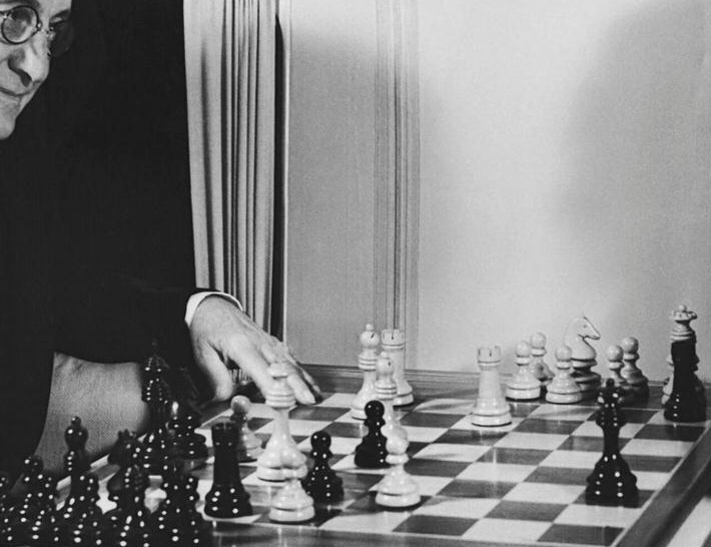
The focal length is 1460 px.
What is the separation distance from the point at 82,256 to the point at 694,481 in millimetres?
2797

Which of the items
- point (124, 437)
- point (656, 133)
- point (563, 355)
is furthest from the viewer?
point (656, 133)

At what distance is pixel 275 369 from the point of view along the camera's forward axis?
2.64 meters

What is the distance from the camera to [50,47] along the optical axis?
2.90m

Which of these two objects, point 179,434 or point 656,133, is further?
point 656,133

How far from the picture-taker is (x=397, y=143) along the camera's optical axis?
4490 millimetres

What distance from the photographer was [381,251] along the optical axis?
455 cm

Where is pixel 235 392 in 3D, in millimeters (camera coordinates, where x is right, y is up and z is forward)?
(-262, -260, 3217)

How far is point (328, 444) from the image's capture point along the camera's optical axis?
232cm

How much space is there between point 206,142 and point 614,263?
1.29 meters

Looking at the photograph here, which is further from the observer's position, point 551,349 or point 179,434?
point 551,349

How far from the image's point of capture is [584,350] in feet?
10.5

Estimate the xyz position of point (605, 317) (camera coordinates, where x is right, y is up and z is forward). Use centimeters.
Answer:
(75, -13, 438)

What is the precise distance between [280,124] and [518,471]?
7.44 ft

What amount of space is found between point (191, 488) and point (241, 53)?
8.23 feet

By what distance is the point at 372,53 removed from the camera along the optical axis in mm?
4467

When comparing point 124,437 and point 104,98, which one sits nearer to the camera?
point 124,437

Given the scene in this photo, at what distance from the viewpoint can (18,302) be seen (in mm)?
2935

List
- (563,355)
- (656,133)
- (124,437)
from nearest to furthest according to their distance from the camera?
1. (124,437)
2. (563,355)
3. (656,133)

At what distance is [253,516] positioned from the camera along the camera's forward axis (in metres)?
2.21

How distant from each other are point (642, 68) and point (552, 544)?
8.24ft

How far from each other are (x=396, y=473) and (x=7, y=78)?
115 cm

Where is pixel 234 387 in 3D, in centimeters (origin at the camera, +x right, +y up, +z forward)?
(-26, -25, 320)
